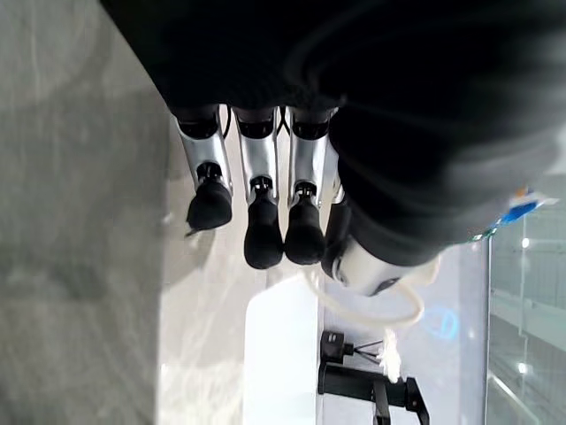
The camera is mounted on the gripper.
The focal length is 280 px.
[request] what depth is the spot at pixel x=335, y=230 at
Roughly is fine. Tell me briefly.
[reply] 5 in or so.
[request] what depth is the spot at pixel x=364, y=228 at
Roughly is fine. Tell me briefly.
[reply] 3 in or so.
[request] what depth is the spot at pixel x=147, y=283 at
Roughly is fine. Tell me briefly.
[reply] 6 in or so.
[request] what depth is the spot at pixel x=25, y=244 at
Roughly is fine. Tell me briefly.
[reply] 6 in or so.
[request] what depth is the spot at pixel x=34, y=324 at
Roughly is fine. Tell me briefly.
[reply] 6 in or so.
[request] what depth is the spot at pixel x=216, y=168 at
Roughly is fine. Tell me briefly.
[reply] 5 in or so.
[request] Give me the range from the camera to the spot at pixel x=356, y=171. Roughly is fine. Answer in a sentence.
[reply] It's roughly 3 in from the lens.
